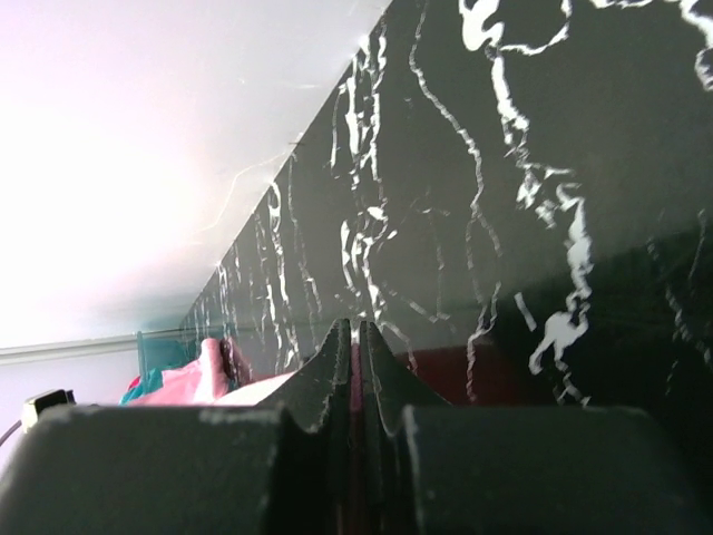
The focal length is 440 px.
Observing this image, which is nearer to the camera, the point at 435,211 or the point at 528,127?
the point at 528,127

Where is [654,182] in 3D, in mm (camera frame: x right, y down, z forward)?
(64, -20, 94)

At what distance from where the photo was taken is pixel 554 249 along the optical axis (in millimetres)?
117

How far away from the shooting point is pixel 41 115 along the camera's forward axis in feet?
0.685

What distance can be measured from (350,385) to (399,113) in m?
0.125

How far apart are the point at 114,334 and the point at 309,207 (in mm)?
806

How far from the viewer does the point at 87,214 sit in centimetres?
32.2

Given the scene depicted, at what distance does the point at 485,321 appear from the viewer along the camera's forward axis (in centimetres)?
14.0

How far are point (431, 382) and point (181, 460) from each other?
143mm

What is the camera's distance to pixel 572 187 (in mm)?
111

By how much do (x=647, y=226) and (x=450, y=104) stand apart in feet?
0.259

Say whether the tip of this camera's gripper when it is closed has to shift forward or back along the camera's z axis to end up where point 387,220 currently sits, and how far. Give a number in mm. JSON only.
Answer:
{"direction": "forward", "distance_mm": 40}

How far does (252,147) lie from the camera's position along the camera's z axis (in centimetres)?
27.4

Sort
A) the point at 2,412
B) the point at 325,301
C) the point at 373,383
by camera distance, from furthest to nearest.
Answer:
the point at 2,412, the point at 325,301, the point at 373,383

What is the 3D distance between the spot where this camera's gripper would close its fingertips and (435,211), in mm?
52

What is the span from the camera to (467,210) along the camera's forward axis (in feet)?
0.476

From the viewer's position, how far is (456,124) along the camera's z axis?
148 millimetres

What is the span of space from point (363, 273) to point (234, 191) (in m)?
0.166

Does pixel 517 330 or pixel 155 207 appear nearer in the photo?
pixel 517 330

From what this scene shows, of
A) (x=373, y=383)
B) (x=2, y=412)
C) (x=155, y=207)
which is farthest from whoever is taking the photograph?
(x=2, y=412)

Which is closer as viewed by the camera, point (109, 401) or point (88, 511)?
point (88, 511)

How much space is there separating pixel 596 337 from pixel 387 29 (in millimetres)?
147

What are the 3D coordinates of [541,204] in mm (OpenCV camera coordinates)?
(50, -19, 119)

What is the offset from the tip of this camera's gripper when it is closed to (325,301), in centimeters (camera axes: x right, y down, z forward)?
(-1.8, -0.3, 10.0)

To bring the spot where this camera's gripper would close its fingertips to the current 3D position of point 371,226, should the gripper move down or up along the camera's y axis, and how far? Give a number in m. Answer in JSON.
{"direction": "up", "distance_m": 0.040}

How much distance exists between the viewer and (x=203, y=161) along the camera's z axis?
0.278m

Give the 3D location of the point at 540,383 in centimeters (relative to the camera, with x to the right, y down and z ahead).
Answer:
(5.1, 3.1, 12.2)
